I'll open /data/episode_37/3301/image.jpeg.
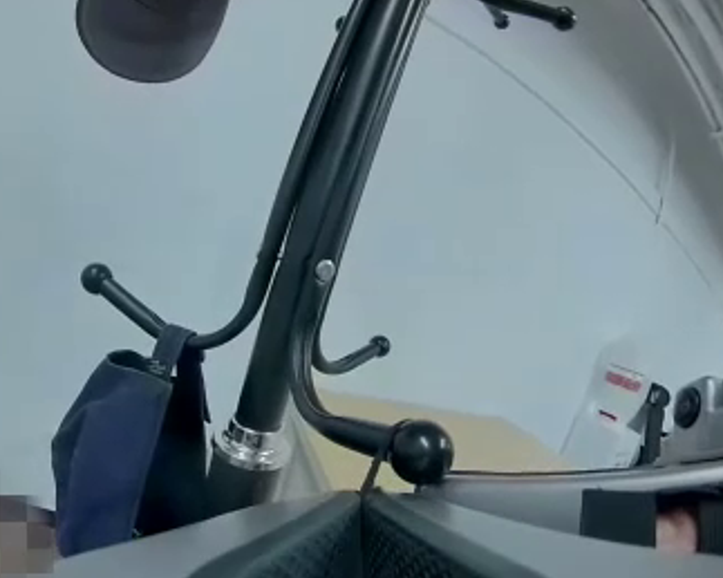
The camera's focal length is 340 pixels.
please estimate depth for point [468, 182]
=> ~4 ft
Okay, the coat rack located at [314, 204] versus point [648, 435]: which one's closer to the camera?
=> the coat rack located at [314, 204]
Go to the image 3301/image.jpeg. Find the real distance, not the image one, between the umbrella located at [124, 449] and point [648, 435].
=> ~11 ft
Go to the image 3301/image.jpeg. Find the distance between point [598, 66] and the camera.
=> ~5 ft
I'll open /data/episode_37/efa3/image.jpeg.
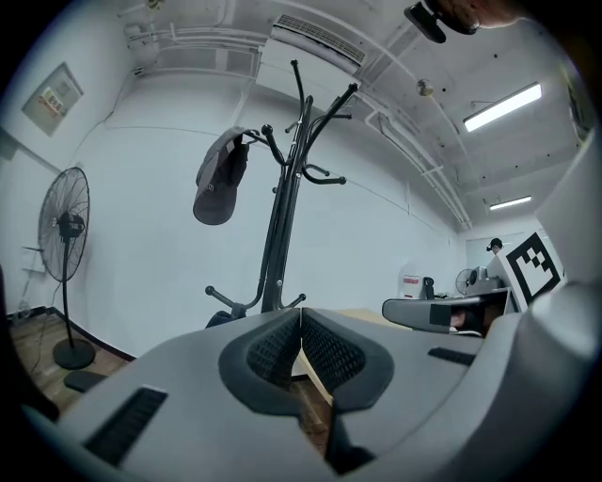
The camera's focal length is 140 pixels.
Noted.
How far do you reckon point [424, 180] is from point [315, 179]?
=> ~12 ft
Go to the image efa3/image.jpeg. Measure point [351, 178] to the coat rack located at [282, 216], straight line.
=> ~5 ft
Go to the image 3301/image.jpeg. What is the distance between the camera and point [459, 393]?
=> ~5 ft
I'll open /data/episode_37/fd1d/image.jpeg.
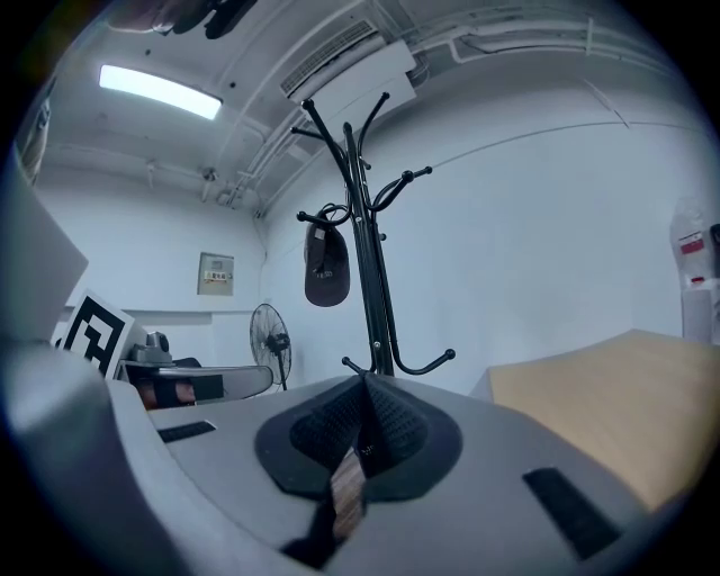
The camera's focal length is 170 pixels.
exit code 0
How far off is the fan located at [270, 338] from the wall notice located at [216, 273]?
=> ~4 ft
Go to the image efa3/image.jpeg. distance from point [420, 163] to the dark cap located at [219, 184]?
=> ~10 ft
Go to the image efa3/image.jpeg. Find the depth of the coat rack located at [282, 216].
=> ~1 ft
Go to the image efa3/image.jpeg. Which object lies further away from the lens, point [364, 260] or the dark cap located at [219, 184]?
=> point [364, 260]
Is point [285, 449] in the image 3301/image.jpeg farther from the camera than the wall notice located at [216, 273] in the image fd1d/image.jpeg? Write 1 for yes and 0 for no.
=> 0
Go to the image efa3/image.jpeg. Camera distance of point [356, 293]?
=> ~5 ft
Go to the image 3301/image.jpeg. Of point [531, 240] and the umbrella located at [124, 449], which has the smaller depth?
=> the umbrella located at [124, 449]
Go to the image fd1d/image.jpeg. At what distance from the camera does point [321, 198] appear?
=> ~5 ft
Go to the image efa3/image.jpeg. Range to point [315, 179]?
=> ~1 ft
